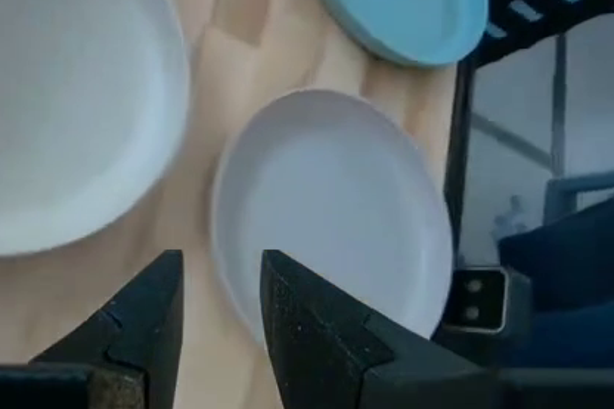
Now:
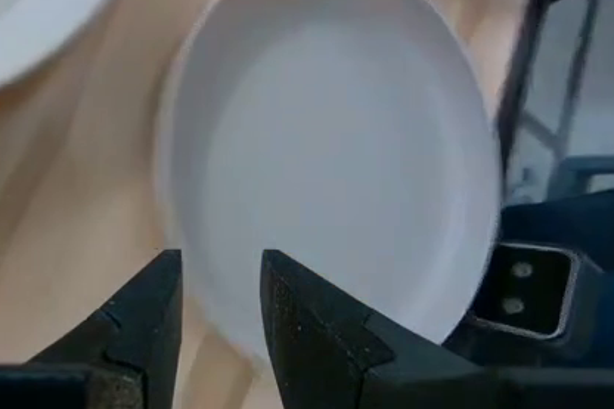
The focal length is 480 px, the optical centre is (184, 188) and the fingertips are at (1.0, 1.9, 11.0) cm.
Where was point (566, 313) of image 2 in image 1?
[505, 313]
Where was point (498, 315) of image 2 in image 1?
[462, 320]
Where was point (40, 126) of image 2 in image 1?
[134, 234]
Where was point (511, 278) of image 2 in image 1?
[468, 292]
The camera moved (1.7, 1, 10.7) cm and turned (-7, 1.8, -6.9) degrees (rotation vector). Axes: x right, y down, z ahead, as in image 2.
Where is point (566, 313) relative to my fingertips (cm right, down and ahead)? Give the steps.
Same point in image 1: (505, 313)
Lens distortion: small
With the camera's turn undone = (505, 313) rotated by (7, -1.8, 6.9) degrees = (462, 285)
Parallax in x = 462 − 566 = -104 px
Pixels from centre = 462 − 184 = 278 px
Depth = (focal length × move right − pixels from centre × move ahead) ÷ parallax = (480 × 1.7 − 278 × 10.7) ÷ (-104) = (816 − 2974.6) ÷ (-104) = -2158.6 ÷ (-104) = 20.8 cm
Right of the camera ≈ 16.8 cm
Down from the camera ≈ 5.5 cm
From the fingertips = (right, down, depth) − fingertips = (16.8, 5.5, 20.8) − (1.0, 1.9, 11.0) = (15.8, 3.6, 9.8) cm
If I closed now, would that point be between the fingertips? no
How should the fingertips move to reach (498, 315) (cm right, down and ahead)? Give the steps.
Same point in image 1: (462, 320)
Lens distortion: small
With the camera's turn undone = (462, 320) rotated by (7, -1.8, 6.9) degrees = (421, 287)
Parallax in x = 421 − 498 = -77 px
Pixels from centre = 421 − 184 = 237 px
Depth = (focal length × move right − pixels from centre × move ahead) ÷ parallax = (480 × 1.7 − 237 × 10.7) ÷ (-77) = (816 − 2535.9) ÷ (-77) = -1719.9 ÷ (-77) = 22.3 cm
Right of the camera ≈ 14.8 cm
Down from the camera ≈ 6.0 cm
From the fingertips = (right, down, depth) − fingertips = (14.8, 6.0, 22.3) − (1.0, 1.9, 11.0) = (13.8, 4.1, 11.3) cm
If I closed now, would that point be between the fingertips? no
